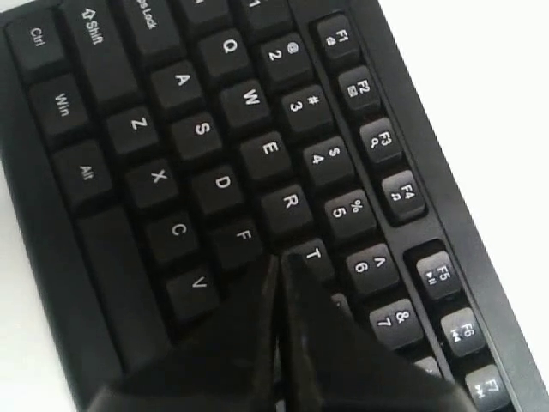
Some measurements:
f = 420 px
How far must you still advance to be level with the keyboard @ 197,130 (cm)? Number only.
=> 3.8
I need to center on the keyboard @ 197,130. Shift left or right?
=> left
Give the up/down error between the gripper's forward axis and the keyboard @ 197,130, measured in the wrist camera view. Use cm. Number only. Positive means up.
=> 4.3
